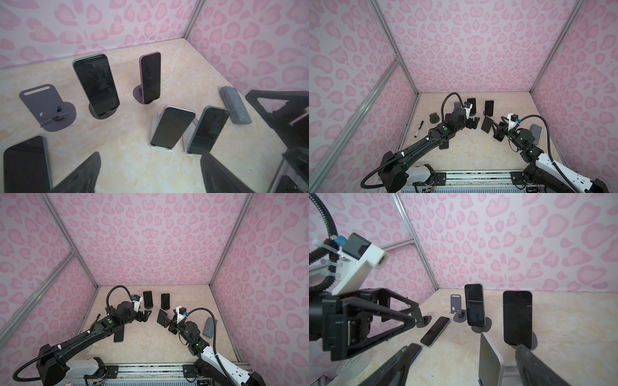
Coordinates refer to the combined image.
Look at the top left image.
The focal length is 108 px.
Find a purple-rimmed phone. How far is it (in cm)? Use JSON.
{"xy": [150, 76], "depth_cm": 31.9}
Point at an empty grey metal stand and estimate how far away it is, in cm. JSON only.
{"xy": [42, 100], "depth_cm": 24.0}
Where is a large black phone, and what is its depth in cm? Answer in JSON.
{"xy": [97, 85], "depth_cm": 25.9}
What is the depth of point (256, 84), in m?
0.529
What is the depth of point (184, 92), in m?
0.462
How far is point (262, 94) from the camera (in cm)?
16.2
